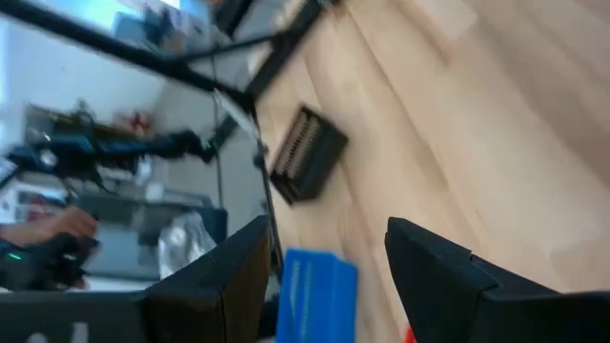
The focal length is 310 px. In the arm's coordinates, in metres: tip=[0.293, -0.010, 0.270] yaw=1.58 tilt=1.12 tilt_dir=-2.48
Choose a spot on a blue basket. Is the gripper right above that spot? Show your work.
Blue basket: at (316, 319)
Where the gripper would land: (566, 282)
Gap right in the picture: about -0.323 m
Gap up in the picture: about -0.030 m
Picture right, in the arm's axes = (cos(yaw), sin(yaw)) = (cos(1.58), sin(1.58)) = (-0.009, 1.000)
Picture up, in the arm's axes = (-sin(yaw), cos(yaw)) = (-1.000, -0.009)
Move = gap right * picture right + gap up * picture up = -0.323 * (-0.009, 1.000) + (-0.030) * (-1.000, -0.009) = (0.033, -0.323) m
Goal = tip + move = (0.293, -0.010) + (0.033, -0.323) = (0.326, -0.333) m
Length of the move = sqrt(0.033^2 + (-0.323)^2) = 0.325 m
Lined up (within 0.02 m)? 0.325 >= 0.02, so no
